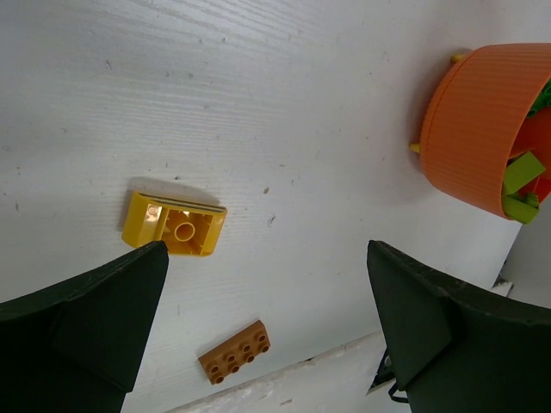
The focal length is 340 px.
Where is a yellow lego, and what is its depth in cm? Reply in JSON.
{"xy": [175, 226], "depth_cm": 20.6}
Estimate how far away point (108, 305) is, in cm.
10.1
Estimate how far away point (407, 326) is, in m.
0.104
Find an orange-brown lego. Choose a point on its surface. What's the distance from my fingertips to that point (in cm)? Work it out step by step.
Where the fingertips would meet: at (264, 248), depth ≈ 14.9 cm
Orange-brown lego: at (233, 352), depth ≈ 29.8 cm
Ahead = object depth − fingertip depth = 29.8 − 14.9 = 14.9 cm
Right of the fingertips ≈ -3.3 cm
Down from the fingertips ≈ 10.9 cm
Distance = √(ahead² + right² + down²) = √(14.9² + (-3.3)² + 10.9²) = 18.8 cm
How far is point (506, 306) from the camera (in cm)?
7.3
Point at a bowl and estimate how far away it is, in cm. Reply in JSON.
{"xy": [469, 129], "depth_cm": 27.0}
